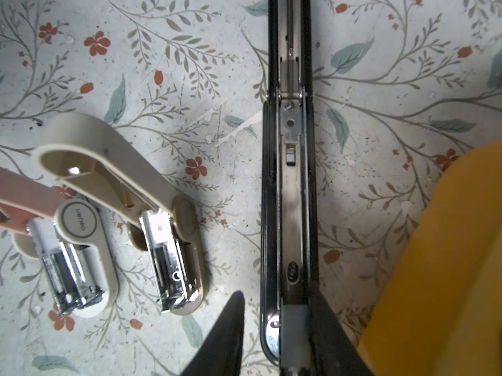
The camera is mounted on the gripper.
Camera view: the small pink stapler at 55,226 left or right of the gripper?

left

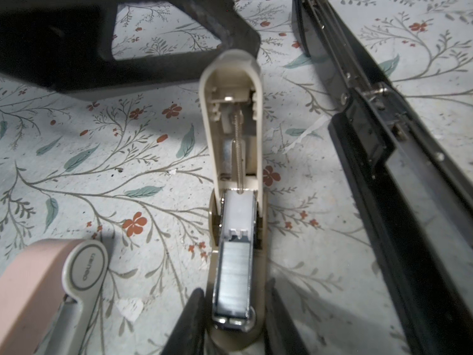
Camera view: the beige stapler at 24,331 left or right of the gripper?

left

